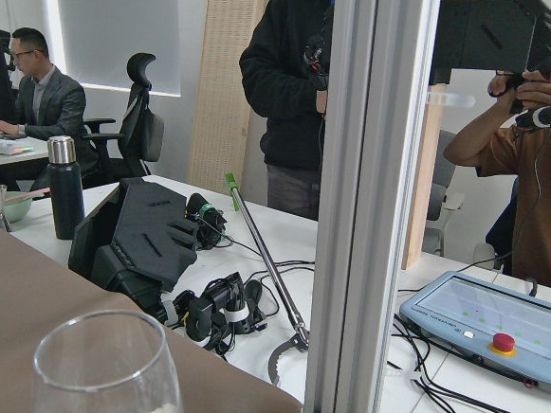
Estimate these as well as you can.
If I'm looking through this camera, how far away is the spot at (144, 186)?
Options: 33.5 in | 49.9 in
33.5 in
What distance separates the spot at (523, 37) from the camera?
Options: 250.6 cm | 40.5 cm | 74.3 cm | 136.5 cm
74.3 cm
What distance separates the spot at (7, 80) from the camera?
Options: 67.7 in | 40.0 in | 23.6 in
67.7 in
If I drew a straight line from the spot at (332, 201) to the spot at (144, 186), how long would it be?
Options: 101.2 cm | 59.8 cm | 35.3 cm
59.8 cm
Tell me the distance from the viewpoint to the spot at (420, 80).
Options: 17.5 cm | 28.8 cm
28.8 cm
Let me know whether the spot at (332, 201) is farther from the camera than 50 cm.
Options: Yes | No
No
